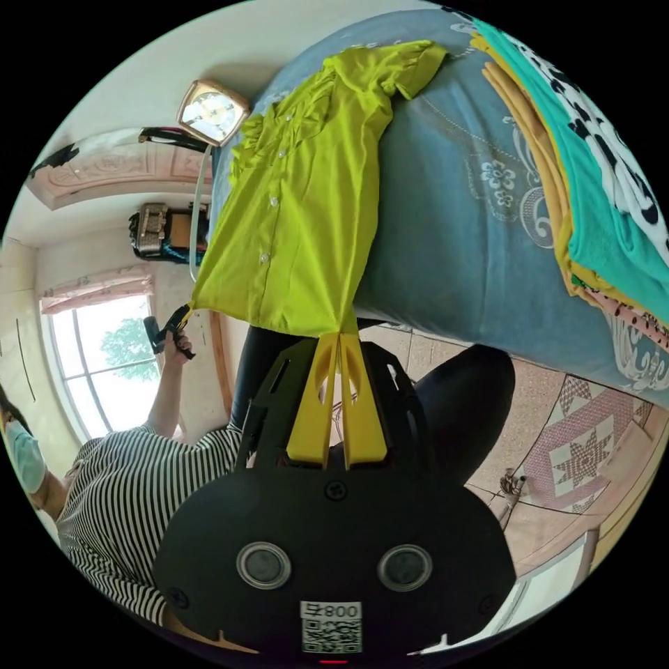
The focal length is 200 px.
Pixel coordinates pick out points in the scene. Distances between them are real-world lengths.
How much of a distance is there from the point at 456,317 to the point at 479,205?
124 millimetres

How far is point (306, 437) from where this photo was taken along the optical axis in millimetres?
63

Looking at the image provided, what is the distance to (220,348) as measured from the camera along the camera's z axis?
324.8 centimetres

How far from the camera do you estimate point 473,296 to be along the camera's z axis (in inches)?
6.48

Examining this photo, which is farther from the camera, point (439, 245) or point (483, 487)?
point (483, 487)

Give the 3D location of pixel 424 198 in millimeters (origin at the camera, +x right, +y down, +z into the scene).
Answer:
(101, -164, 176)

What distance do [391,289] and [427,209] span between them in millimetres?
106

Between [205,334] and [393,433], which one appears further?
[205,334]

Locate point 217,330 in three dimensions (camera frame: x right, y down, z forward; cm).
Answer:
(-216.7, -18.8, 314.7)

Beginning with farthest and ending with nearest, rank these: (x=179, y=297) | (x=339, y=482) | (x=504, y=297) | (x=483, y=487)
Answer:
(x=179, y=297) > (x=483, y=487) > (x=504, y=297) > (x=339, y=482)

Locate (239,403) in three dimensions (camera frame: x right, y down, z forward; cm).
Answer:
(-24.4, 15.7, 43.9)

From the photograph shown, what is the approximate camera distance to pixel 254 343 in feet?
1.415

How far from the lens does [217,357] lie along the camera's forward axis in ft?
10.609

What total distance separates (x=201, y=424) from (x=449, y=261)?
181.63 inches

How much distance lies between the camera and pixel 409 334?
0.815 m

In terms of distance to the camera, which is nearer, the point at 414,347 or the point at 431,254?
the point at 431,254

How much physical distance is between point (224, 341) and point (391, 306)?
143.14 inches

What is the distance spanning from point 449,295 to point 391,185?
15.9 cm

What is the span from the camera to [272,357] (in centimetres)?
42.7

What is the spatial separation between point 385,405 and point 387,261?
0.198m

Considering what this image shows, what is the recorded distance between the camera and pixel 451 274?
0.175m

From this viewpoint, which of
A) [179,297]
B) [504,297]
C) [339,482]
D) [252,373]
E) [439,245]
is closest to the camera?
[339,482]

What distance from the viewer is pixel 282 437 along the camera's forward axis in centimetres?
6.2
